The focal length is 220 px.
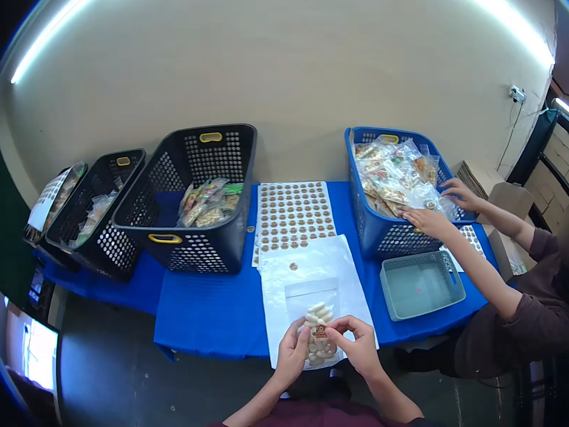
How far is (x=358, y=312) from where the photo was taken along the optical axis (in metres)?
0.662

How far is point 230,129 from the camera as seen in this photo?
0.857 meters

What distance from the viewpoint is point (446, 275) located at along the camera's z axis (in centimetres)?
70.1

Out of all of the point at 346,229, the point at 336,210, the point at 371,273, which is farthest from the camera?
the point at 336,210

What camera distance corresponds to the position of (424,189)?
766 millimetres

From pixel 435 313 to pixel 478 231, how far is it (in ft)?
2.291

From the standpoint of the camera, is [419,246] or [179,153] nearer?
[419,246]

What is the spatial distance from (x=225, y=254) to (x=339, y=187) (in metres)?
0.663

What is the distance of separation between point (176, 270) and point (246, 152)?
0.577 metres

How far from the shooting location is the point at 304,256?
83.3 cm

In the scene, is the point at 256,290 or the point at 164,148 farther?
the point at 164,148

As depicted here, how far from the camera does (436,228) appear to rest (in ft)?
1.509

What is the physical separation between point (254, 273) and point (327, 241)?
1.045ft

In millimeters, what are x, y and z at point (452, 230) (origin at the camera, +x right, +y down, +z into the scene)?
(418, 41, 428)

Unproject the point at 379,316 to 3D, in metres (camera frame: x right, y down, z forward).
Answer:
(0.319, 0.357, 0.640)

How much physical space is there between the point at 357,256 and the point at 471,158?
1.831 metres

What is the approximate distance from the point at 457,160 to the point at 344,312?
2033 millimetres

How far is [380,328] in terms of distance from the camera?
23.76 inches

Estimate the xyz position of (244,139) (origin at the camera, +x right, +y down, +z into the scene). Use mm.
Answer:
(-178, -320, 899)

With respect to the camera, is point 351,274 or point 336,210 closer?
point 351,274

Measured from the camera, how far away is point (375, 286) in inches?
28.39

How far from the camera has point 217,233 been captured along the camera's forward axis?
0.535 m

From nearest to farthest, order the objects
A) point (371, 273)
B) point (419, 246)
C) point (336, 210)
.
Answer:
point (419, 246) → point (371, 273) → point (336, 210)
